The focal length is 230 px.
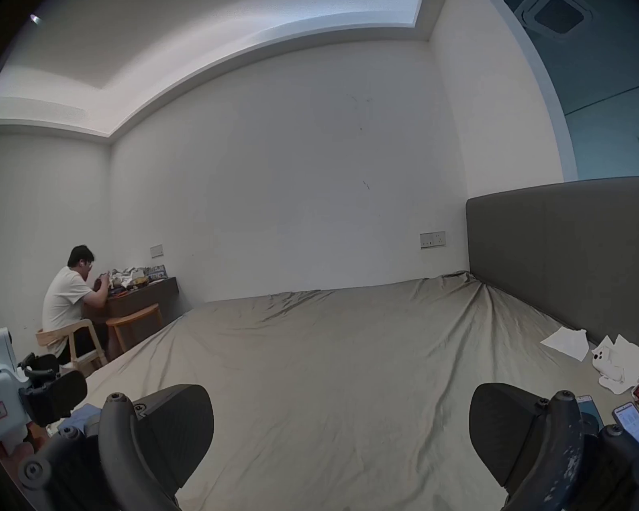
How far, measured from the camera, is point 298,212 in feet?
4.822

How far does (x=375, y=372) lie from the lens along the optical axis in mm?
561

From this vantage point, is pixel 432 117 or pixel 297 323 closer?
pixel 297 323

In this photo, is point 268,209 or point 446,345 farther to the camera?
point 268,209

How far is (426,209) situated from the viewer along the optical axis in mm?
1332

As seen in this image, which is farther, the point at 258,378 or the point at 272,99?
the point at 272,99

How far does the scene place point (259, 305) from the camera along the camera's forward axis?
138.0 centimetres

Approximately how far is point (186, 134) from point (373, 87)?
4.847 ft

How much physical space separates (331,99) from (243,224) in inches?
41.42

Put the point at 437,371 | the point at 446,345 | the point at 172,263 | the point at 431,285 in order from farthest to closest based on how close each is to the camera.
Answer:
the point at 172,263, the point at 431,285, the point at 446,345, the point at 437,371

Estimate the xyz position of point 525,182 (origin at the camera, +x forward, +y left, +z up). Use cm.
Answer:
(68.6, -87.7, 34.9)

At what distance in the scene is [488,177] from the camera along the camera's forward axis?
99.3 cm

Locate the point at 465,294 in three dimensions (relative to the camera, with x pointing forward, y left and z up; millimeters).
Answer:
(964, -722, -187)

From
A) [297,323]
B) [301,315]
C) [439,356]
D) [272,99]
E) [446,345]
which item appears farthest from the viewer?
[272,99]

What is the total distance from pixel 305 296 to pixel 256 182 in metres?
0.835

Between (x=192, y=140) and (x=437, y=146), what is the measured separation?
5.988ft

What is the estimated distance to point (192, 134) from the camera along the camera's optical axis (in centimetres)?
152.4

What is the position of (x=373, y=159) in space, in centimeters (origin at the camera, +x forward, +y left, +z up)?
(134.9, -32.9, 61.4)

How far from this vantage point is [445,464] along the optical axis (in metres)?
0.233

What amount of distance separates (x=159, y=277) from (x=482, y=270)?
240.0cm

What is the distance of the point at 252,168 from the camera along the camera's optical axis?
1.481 metres

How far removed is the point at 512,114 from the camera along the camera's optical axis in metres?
0.642

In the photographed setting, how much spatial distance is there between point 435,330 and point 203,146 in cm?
191.4
